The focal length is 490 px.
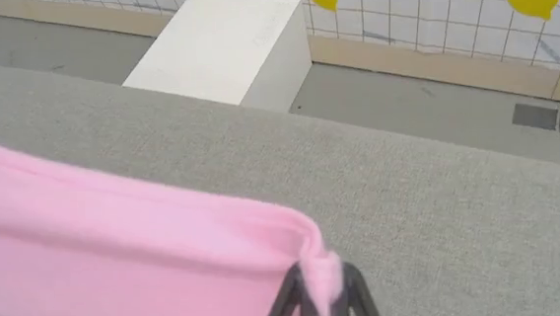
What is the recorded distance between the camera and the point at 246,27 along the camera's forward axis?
0.88 m

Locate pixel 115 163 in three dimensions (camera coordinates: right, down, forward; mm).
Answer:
(-135, 6, 416)

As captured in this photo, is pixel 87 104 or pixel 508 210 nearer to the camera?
pixel 508 210

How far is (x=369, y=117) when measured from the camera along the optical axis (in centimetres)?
89.3

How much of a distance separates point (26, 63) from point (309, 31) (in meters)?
0.68

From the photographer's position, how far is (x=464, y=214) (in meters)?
0.33

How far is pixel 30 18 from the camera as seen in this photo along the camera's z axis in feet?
4.21

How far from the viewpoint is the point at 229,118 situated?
1.447ft

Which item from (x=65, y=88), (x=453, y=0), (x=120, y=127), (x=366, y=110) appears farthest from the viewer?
(x=366, y=110)

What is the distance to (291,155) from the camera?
0.40 meters

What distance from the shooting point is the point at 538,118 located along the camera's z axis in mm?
816

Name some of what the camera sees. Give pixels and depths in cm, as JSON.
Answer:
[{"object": "white box", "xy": [224, 42], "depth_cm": 86.9}]

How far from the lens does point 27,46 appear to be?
1236mm

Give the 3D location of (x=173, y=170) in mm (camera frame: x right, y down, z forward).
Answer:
(-85, 11, 400)

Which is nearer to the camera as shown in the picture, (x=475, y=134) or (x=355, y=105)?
(x=475, y=134)

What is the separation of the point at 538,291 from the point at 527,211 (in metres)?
0.06

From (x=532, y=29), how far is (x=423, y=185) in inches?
21.26

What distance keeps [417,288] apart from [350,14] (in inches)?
26.63
